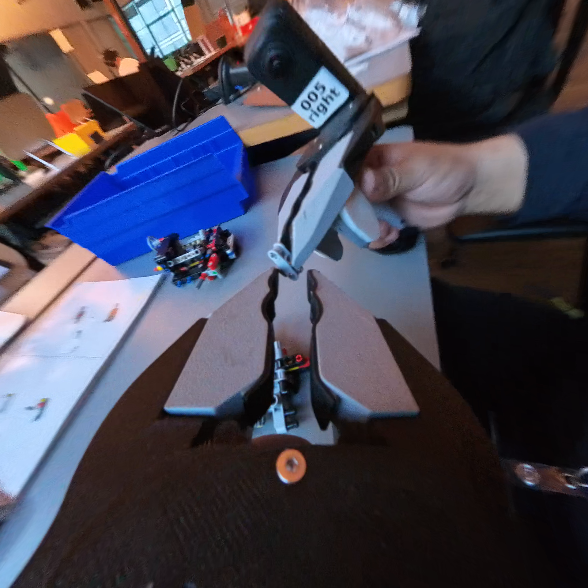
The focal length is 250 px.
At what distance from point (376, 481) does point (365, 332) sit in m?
0.047

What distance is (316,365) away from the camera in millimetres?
76

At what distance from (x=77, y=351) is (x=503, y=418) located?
0.457m

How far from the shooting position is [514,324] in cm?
26.2

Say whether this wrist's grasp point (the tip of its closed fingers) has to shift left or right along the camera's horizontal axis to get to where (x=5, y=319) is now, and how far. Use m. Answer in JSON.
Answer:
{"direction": "left", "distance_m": 0.514}

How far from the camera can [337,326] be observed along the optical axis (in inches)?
3.56

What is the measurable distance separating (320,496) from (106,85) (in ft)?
3.487

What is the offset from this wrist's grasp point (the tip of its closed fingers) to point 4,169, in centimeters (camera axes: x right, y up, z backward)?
(-161.4, 67.7, -122.3)

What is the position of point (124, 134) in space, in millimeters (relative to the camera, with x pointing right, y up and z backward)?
(-1230, 1159, -1794)

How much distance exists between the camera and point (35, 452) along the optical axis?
0.230 m

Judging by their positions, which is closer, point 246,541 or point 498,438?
point 246,541

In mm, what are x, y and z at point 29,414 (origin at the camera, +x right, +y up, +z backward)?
(-283, -129, -264)

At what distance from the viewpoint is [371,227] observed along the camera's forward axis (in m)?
0.175

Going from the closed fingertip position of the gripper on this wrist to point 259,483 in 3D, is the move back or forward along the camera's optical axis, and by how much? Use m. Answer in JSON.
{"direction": "back", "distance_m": 0.105}

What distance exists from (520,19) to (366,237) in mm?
903

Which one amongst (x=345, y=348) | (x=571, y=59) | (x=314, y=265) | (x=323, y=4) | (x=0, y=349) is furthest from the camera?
(x=571, y=59)

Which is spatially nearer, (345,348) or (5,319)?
(345,348)

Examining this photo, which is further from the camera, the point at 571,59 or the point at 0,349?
the point at 571,59

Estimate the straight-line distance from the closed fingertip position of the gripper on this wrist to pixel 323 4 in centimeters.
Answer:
69.5

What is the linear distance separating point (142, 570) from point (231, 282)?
0.280m

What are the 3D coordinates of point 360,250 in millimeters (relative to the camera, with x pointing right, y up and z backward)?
(72, 48, -269)

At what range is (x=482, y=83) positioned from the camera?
2.167ft

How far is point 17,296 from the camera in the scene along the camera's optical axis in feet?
1.645

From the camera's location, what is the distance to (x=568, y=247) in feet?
3.022

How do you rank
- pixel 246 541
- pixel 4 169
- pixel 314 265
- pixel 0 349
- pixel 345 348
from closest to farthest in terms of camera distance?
pixel 246 541, pixel 345 348, pixel 314 265, pixel 0 349, pixel 4 169

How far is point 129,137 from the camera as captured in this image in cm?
187.0

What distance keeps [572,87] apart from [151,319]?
8.215ft
